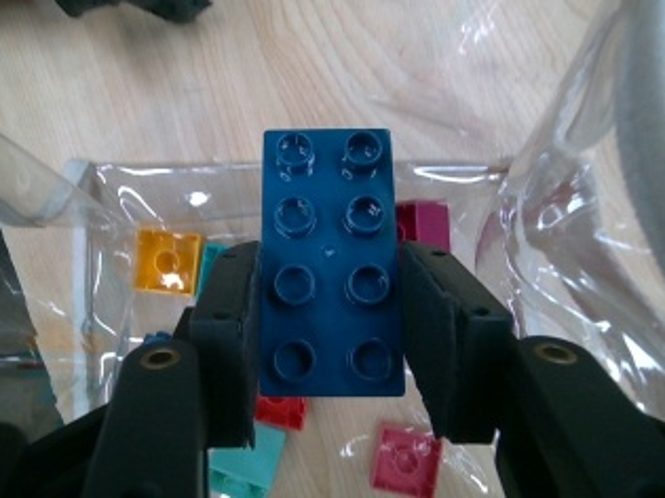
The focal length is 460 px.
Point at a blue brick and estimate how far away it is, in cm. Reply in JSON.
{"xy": [328, 334], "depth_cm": 11.0}
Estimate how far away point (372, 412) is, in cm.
24.5
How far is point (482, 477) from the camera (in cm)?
24.1
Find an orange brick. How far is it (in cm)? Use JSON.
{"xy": [169, 250], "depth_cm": 23.0}
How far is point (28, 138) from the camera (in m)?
0.261
